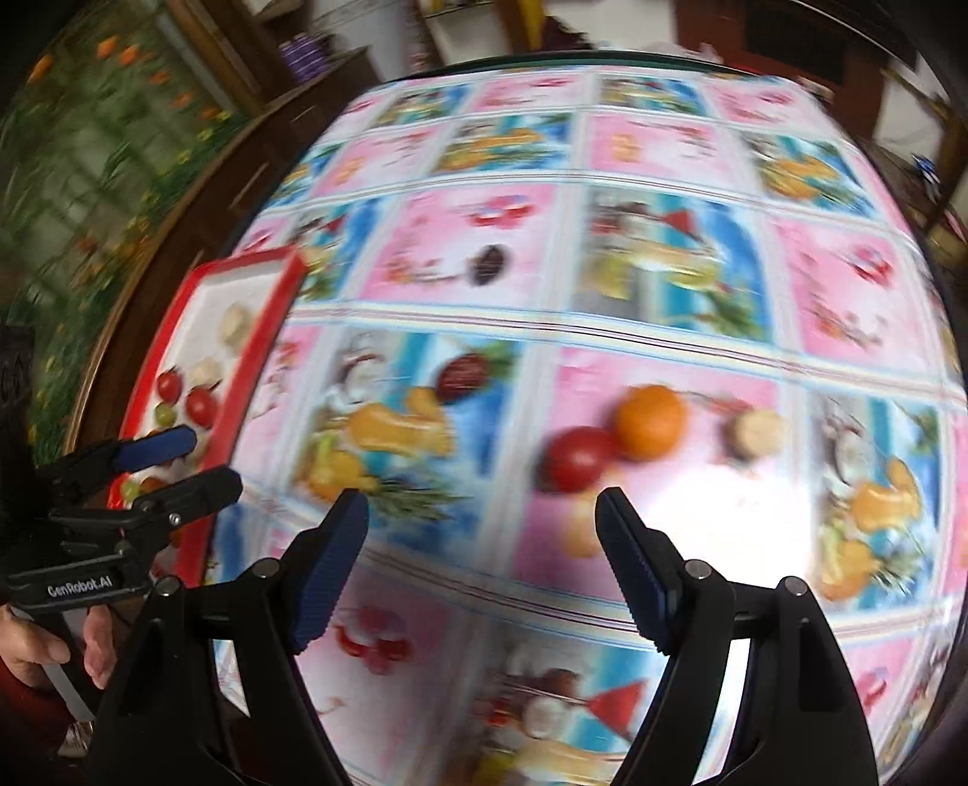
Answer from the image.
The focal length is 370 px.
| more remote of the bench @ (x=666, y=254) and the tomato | the bench |
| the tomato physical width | 1.3 inches |
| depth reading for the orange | 5.5 inches |
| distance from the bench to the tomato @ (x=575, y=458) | 5.8 inches |
